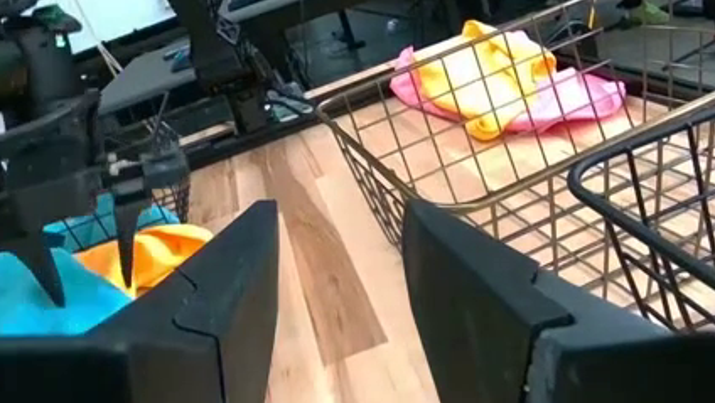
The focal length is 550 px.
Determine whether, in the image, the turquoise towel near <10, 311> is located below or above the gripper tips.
below

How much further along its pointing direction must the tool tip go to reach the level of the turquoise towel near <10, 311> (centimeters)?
22.2

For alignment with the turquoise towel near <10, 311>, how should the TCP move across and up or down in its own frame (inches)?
8.5 to the left and 8.0 down

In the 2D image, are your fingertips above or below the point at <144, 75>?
below

